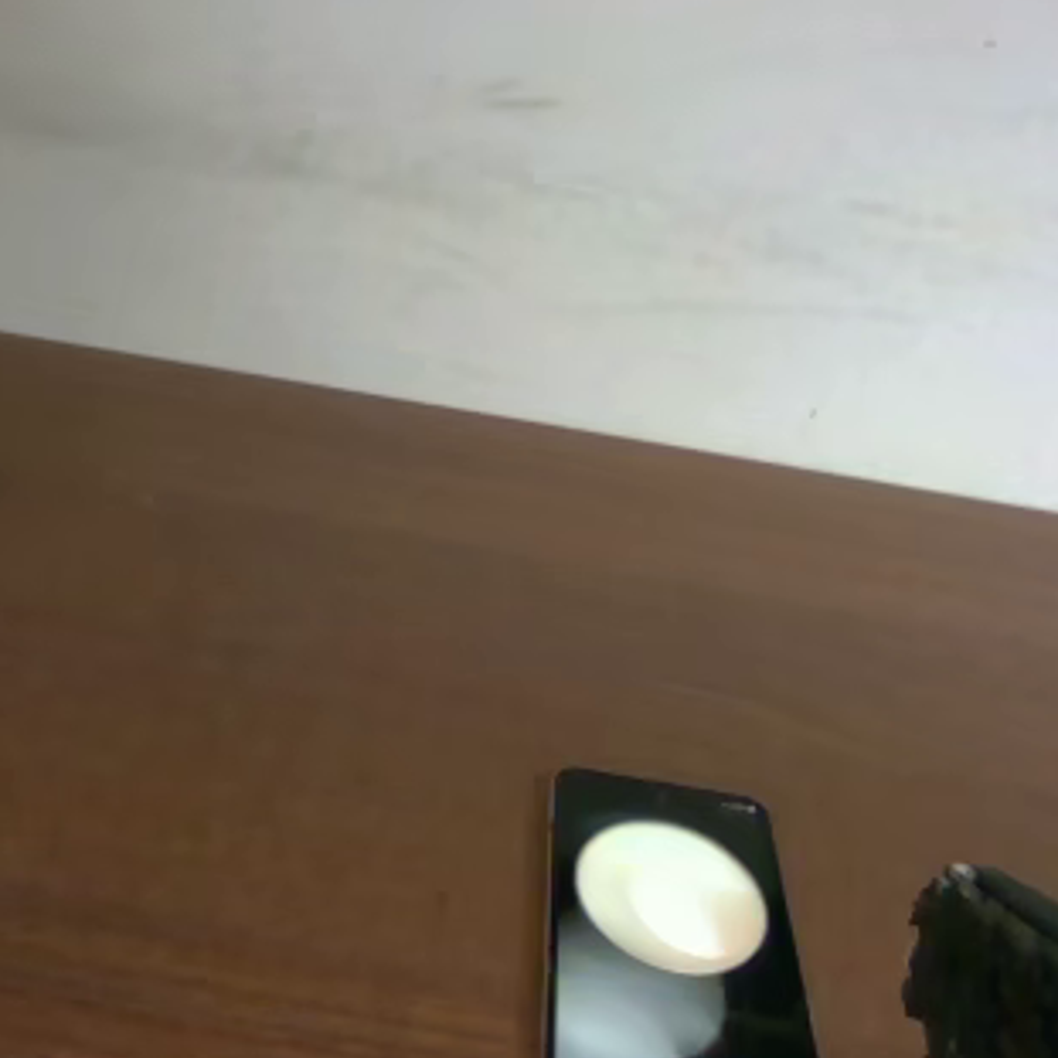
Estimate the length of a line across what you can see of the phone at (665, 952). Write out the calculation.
Actual size ≈ 7.1 cm
Endpoints: (549, 952), (794, 952)
Size in the image = 794 - 549 = 245 px
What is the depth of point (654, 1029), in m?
0.282
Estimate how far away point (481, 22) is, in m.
0.535
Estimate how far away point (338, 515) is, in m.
0.507
